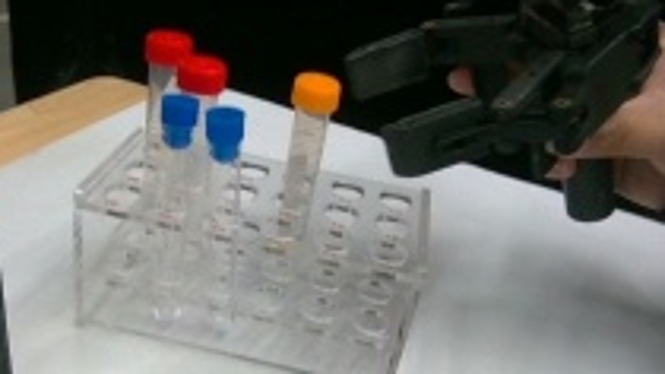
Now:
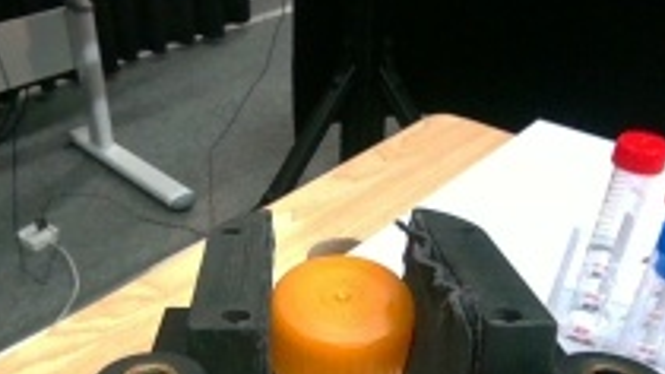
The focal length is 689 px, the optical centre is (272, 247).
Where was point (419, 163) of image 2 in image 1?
[69, 116]
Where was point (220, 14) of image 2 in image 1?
out of view
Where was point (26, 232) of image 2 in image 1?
out of view
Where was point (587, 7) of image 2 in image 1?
[277, 6]
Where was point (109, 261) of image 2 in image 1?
out of view
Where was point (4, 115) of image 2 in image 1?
out of view
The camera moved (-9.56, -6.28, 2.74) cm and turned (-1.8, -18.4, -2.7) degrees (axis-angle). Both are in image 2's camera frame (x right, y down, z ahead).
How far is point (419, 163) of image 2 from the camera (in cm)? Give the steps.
Match in image 1: (69, 116)
Lens distortion: small
Corrected for the turn = (69, 116) rotated by (1.8, 18.4, 2.7) degrees = (302, 95)
Shift in x = 302 - 419 = -117 px
Pixels from centre = 302 - 272 = 30 px
Depth = (focal length * move right - pixels from centre * move ahead) / shift = (689 * (-9.56) - 30 * 2.74) / (-117) = (-6586.84 - 82.2) / (-117) = -6669.04 / (-117) = 57.0 cm
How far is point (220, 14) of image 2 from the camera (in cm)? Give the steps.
Match in image 1: out of view, so can't triangulate
Depth by eye ~ 251.3 cm
